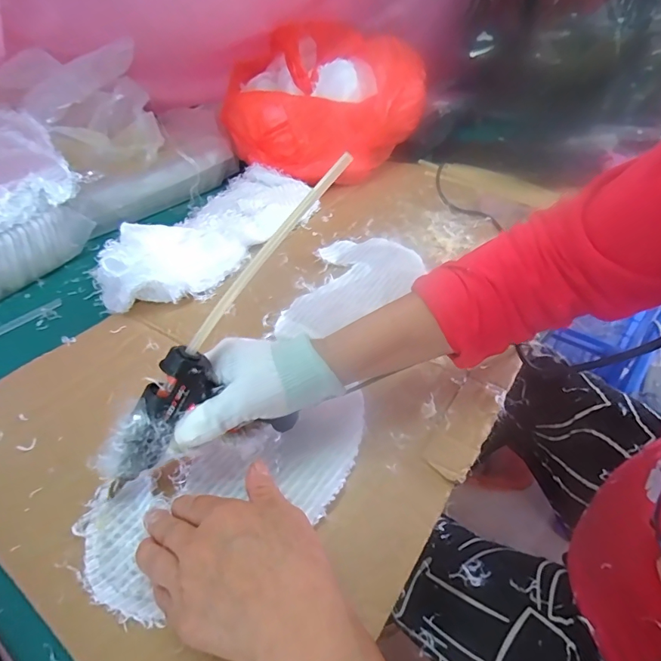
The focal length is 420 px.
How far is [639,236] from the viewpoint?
24.3cm

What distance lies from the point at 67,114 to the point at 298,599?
2.266ft

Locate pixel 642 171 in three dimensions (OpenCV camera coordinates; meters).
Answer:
(0.175, -0.089, 0.237)

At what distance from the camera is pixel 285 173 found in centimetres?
70.2

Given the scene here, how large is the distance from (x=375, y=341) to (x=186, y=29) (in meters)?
0.737

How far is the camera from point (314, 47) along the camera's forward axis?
0.853 metres

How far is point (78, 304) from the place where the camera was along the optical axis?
52.0 cm

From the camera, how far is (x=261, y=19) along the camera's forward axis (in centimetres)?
78.0

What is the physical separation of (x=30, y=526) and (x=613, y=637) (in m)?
0.409

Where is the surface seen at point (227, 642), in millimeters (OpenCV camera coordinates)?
(-49, 148, 202)

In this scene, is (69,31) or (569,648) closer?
(569,648)

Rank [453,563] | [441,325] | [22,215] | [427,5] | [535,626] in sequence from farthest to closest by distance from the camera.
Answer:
[427,5] → [22,215] → [453,563] → [535,626] → [441,325]

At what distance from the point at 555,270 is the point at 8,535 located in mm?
412

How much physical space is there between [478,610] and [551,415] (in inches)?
10.95

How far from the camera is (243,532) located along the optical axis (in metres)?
0.223

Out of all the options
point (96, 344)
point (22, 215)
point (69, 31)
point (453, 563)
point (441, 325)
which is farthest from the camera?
point (69, 31)

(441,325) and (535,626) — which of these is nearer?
(441,325)

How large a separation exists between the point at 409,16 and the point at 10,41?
83.5cm

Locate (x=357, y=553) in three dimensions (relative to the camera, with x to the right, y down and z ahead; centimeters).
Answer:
(1.7, 14.2, 27.0)

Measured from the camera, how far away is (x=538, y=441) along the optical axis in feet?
1.782

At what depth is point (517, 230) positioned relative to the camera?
312mm

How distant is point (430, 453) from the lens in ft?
1.057
